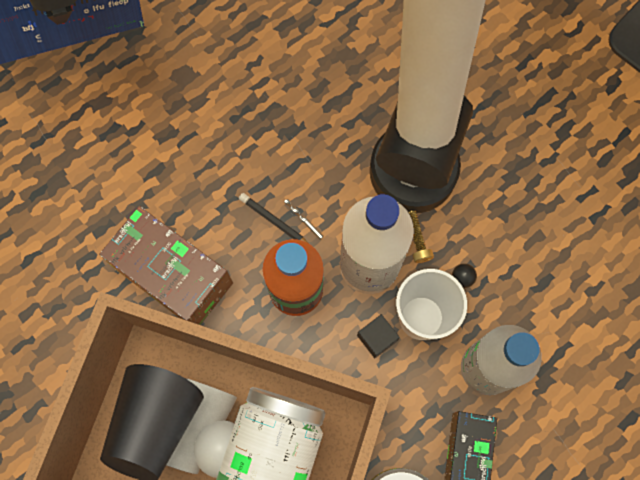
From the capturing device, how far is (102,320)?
79.7 cm

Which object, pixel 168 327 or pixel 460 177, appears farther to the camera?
pixel 460 177

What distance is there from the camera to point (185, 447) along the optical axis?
80.8 centimetres

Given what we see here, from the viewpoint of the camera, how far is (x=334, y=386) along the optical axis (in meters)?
0.810

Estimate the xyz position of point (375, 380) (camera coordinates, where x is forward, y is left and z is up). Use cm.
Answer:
(89.5, -6.1, -15.5)

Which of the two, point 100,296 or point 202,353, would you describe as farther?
point 202,353

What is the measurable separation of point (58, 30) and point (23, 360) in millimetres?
366

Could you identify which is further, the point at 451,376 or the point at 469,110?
the point at 451,376

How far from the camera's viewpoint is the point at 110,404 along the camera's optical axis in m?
0.886

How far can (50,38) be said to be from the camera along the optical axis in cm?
89.2

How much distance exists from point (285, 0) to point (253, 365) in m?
0.457

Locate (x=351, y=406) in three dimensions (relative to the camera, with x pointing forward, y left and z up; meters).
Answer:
(0.885, -0.034, -0.182)

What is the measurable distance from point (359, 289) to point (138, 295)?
25.1 cm

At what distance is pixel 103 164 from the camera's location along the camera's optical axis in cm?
96.2

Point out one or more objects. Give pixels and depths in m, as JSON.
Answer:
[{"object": "cup", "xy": [431, 304], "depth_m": 0.913}, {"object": "bottle", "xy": [501, 360], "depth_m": 0.763}]

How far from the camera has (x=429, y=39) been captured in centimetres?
61.0

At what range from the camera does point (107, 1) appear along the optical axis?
34.70 inches

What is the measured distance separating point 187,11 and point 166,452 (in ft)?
1.819
